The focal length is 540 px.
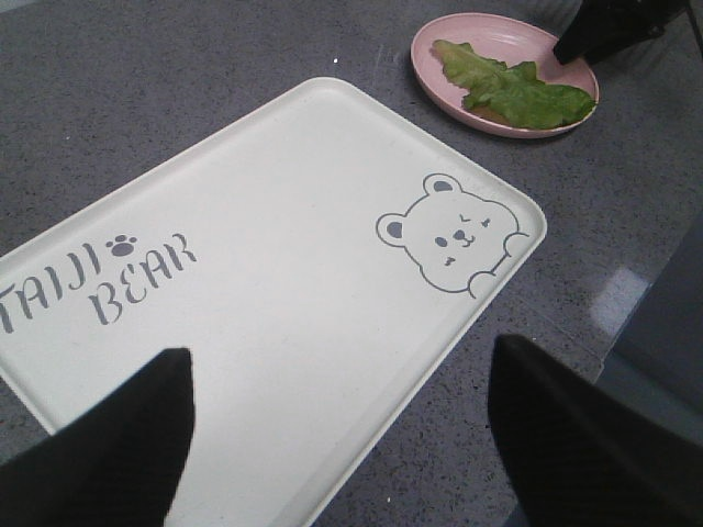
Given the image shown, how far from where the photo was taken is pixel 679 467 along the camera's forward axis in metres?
0.069

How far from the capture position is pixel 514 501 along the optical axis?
0.334m

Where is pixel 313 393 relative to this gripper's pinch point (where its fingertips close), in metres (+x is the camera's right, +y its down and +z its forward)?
(-0.017, 0.069, 0.232)

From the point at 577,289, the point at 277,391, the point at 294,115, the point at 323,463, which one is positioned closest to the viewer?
the point at 323,463

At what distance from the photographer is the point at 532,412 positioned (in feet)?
0.325

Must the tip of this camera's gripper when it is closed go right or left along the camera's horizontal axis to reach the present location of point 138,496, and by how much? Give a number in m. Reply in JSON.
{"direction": "left", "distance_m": 0.033}

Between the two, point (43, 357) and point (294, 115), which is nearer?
point (43, 357)

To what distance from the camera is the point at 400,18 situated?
2.140 feet

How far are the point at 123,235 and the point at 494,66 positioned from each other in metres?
0.406

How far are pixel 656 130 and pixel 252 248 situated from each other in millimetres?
452

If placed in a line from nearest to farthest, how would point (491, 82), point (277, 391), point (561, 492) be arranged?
point (561, 492)
point (277, 391)
point (491, 82)

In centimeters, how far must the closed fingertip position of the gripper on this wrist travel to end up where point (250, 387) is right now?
24.5

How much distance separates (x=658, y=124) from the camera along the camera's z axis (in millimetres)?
587

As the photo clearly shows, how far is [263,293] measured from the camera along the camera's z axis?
1.287 ft

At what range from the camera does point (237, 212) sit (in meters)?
0.434

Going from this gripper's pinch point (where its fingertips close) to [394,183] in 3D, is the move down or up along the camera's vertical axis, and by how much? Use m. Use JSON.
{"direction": "up", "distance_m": 0.080}

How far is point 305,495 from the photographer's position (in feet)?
1.036

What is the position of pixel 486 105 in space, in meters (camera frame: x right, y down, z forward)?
(0.146, -0.135, 0.544)

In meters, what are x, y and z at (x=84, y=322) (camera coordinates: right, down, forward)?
(-0.169, 0.054, 0.362)

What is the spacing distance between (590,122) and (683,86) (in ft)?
0.532

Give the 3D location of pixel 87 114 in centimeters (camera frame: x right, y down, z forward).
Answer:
(-22.5, -11.3, 48.8)

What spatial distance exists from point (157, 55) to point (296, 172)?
212 millimetres

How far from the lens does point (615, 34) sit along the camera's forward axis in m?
0.538

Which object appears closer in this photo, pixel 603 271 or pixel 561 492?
pixel 561 492

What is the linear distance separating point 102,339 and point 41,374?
39 mm

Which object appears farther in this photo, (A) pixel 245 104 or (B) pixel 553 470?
(A) pixel 245 104

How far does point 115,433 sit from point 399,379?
300mm
